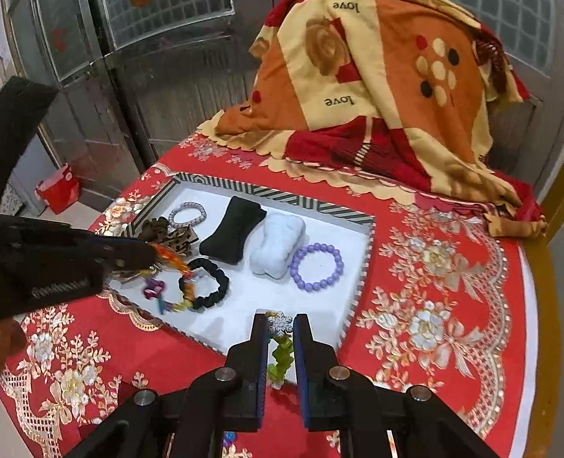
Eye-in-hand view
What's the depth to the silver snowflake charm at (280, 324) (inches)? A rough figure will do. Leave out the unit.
5
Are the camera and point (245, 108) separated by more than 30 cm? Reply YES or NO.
YES.
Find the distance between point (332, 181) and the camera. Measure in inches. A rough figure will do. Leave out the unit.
17
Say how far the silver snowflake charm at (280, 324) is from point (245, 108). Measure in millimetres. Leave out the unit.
593
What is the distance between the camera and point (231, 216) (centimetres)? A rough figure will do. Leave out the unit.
35
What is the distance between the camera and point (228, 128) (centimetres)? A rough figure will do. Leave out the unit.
56
